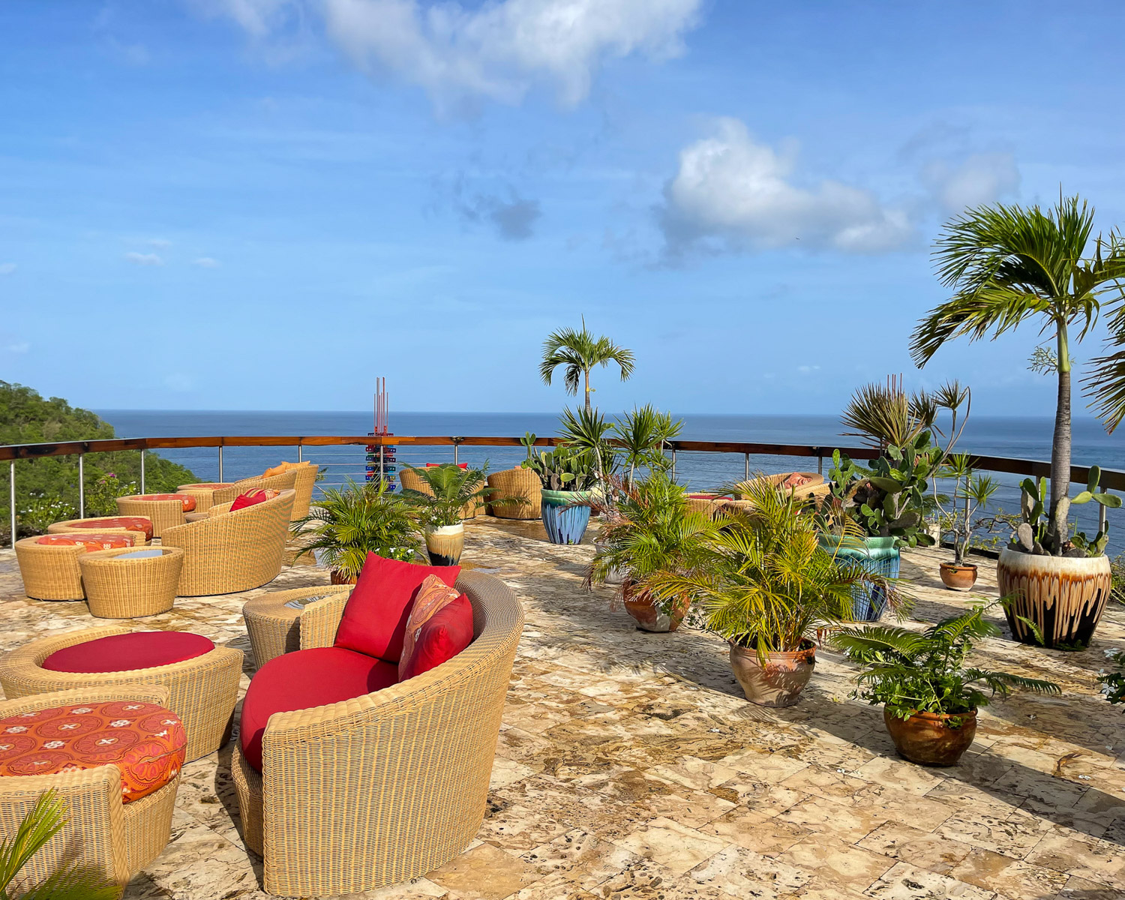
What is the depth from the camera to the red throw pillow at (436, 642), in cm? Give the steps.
Opposite edges: (398, 668), (473, 614)
True size across the line of sight: about 25.8 cm
Size in the image = sqrt((473 - 398)^2 + (668 - 614)^2) = 92 px
Focal length: about 760 px
Depth = focal length * true size / size in the image = 760 * 25.8 / 92 = 213.1 cm
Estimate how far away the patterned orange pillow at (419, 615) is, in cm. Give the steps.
Opposite edges: (456, 590), (399, 679)
True size across the line of sight: about 34.1 cm
Size in the image = sqrt((456 - 399)^2 + (679 - 590)^2) = 106 px
Depth = focal length * true size / size in the image = 760 * 34.1 / 106 = 244.5 cm
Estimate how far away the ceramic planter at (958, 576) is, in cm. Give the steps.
Opposite edges: (940, 575), (977, 575)
True size across the line of sight: about 27.3 cm
Size in the image = 977 - 940 = 37 px
Depth = focal length * true size / size in the image = 760 * 27.3 / 37 = 560.8 cm
